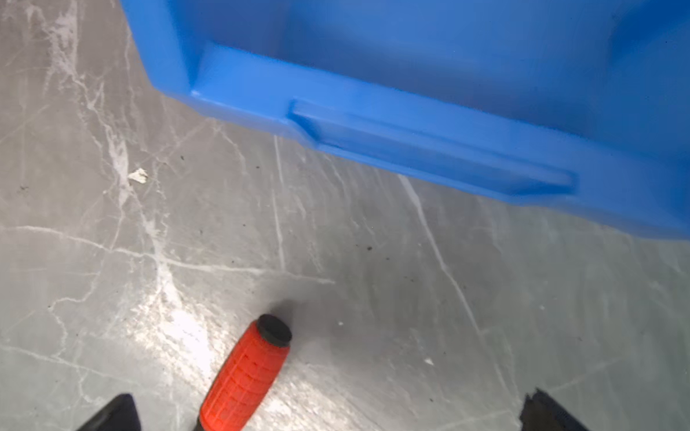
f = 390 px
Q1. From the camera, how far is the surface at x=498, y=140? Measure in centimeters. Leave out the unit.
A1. 10.5

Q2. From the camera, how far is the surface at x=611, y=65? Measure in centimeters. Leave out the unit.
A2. 14.7

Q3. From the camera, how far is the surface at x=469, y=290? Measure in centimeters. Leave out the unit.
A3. 15.4

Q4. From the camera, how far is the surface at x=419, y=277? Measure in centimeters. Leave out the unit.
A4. 15.5

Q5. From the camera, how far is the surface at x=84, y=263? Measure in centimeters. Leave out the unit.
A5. 16.1

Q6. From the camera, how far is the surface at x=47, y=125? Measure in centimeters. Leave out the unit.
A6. 16.2

